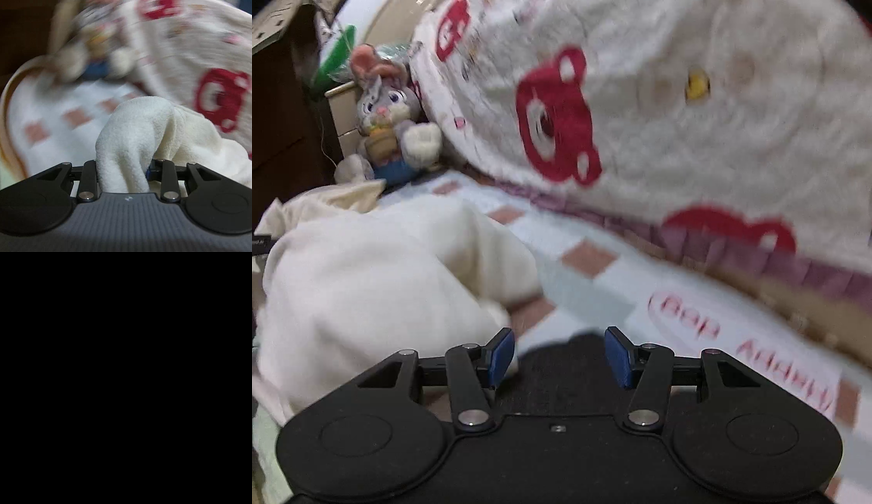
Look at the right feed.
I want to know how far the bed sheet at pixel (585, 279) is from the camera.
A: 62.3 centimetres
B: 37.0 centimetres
B
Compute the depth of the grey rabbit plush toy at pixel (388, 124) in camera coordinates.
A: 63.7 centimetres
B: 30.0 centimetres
A
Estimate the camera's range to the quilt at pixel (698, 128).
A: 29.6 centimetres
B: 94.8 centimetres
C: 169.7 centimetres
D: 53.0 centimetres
A
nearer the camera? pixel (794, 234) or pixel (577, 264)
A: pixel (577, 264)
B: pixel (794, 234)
B
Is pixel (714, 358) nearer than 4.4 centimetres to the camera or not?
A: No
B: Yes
A
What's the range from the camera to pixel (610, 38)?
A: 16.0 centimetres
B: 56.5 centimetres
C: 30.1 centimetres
C
